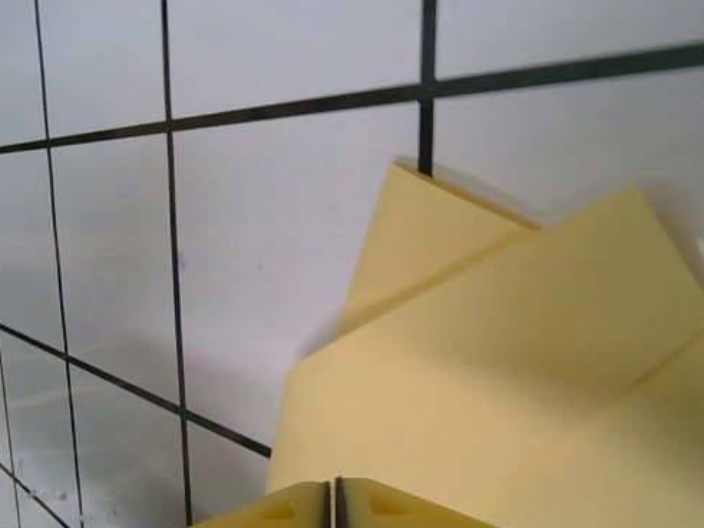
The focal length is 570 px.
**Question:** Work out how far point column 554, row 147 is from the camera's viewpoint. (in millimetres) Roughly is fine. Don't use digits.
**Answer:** one hundred eight millimetres

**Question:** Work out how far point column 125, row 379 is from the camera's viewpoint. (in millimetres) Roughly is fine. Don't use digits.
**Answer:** two hundred twenty-seven millimetres

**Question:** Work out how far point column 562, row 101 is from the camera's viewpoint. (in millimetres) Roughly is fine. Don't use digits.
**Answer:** one hundred six millimetres

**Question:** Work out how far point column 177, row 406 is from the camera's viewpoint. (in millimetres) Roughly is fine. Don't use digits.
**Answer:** two hundred two millimetres

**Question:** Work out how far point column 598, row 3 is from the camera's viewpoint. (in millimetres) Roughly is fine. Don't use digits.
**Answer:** one hundred one millimetres

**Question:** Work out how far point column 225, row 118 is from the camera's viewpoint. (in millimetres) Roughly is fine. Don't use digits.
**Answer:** one hundred sixty-eight millimetres

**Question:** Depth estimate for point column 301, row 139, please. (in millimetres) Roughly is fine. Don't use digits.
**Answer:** one hundred forty-nine millimetres

